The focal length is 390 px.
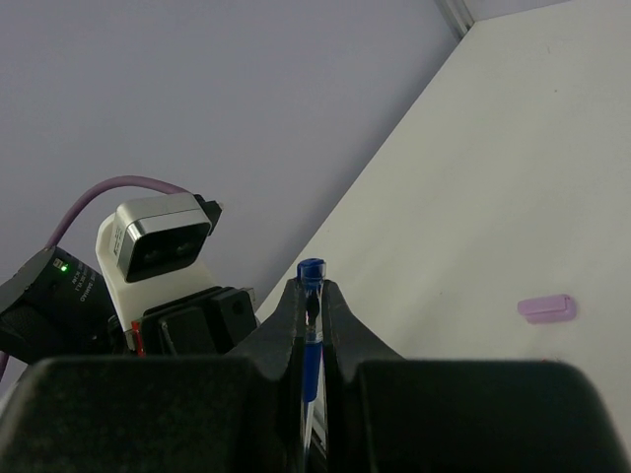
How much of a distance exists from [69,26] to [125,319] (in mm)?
483

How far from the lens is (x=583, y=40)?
20.69 inches

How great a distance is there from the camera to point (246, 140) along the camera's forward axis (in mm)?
641

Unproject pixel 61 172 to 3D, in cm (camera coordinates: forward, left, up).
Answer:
(53.6, 36.2, 9.5)

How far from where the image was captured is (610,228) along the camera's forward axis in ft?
1.211

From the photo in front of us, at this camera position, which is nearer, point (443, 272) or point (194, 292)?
point (194, 292)

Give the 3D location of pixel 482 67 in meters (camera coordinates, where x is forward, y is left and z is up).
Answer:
(0.647, -0.276, 0.293)

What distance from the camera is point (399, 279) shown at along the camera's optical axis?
1.693 feet

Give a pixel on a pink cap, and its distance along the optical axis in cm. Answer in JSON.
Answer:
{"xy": [545, 308], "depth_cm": 35.4}

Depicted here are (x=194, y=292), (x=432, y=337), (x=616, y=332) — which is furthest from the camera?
(x=432, y=337)

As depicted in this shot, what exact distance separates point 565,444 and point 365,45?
0.753 m

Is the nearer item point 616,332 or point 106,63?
point 616,332

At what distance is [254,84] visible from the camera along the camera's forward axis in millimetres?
619

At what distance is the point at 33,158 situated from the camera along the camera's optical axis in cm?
51.7

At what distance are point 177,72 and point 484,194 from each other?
467 millimetres

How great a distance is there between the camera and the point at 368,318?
0.515 metres

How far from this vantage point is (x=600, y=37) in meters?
0.507
